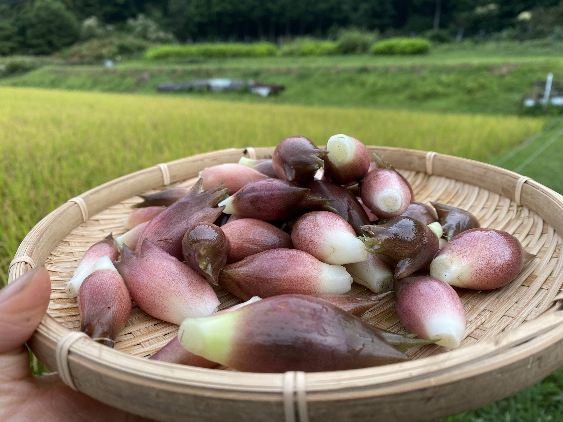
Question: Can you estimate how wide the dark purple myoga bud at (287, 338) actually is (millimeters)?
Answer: about 27 mm

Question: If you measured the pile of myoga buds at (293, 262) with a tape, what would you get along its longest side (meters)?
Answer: about 0.193 m

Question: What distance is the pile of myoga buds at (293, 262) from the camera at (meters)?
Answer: about 0.207 m

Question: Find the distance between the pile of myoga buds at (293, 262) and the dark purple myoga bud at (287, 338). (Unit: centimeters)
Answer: about 3.7 cm

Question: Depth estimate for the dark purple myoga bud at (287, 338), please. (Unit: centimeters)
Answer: about 18.0 cm

